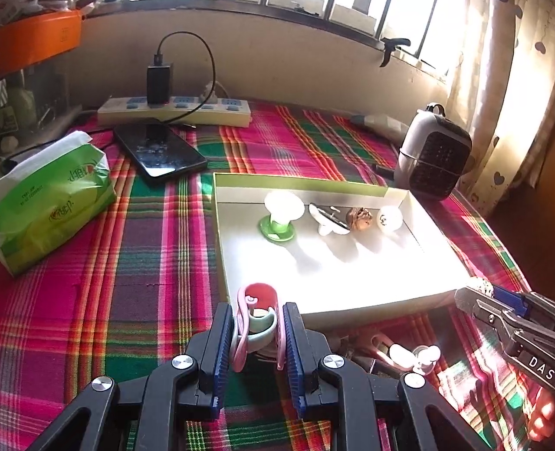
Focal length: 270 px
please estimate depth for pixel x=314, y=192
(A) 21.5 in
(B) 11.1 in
B

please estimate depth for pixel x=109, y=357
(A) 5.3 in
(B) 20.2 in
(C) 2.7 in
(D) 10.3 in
A

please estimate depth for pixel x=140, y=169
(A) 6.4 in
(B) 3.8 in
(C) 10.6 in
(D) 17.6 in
C

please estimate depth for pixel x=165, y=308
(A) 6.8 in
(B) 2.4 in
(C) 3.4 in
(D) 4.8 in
A

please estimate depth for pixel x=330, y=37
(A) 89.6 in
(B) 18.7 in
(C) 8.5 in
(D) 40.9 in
B

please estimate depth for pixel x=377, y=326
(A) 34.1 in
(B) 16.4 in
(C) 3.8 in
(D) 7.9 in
D

